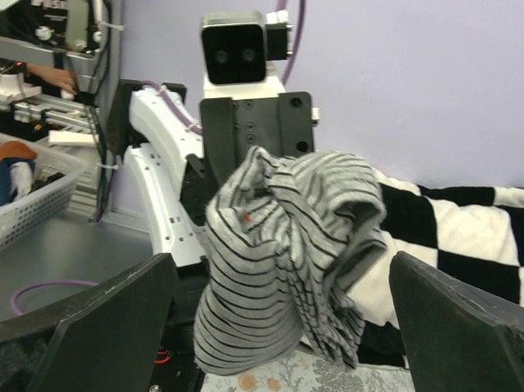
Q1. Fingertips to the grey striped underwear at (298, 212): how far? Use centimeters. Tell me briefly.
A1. Measured at the fingertips, my distance to the grey striped underwear at (298, 212) is 2.0 centimeters.

